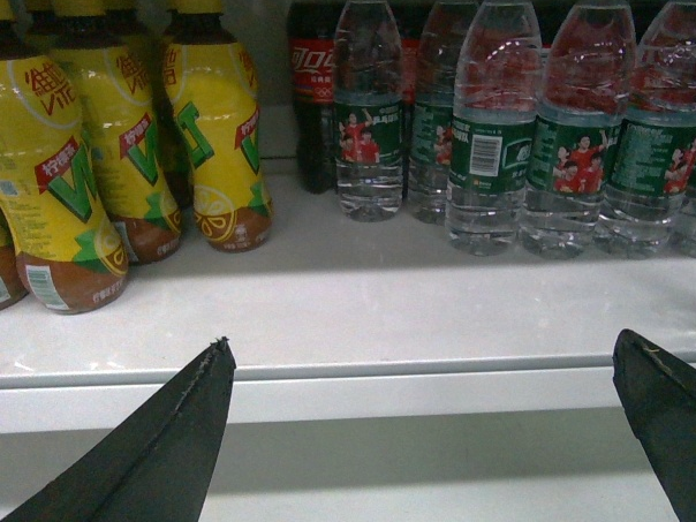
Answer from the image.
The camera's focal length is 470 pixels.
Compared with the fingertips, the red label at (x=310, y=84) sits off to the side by 0.075 m to the left.
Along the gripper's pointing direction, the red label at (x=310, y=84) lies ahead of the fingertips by 0.399 m.
